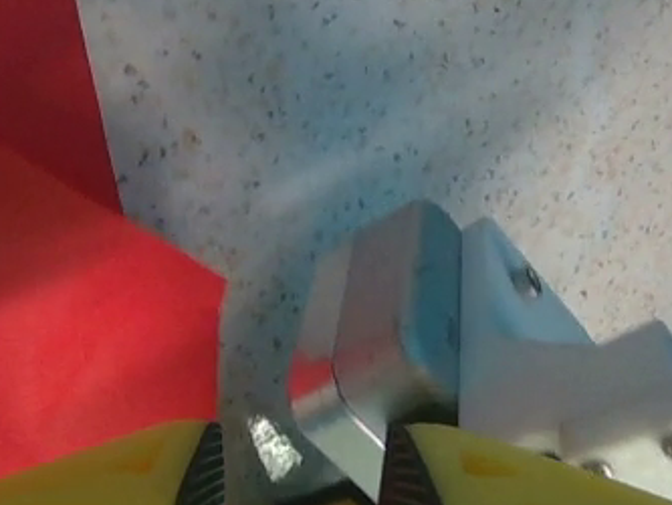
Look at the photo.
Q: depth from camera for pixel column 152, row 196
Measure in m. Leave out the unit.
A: 0.150
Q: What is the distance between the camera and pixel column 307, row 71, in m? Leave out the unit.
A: 0.169
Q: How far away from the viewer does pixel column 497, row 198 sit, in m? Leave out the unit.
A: 0.238
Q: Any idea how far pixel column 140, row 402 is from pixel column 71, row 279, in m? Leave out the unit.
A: 0.033
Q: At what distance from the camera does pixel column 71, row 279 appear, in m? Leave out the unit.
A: 0.141
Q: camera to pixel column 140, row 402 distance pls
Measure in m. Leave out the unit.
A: 0.161
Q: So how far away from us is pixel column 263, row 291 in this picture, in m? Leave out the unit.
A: 0.179
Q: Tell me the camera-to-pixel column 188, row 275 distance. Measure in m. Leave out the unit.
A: 0.161
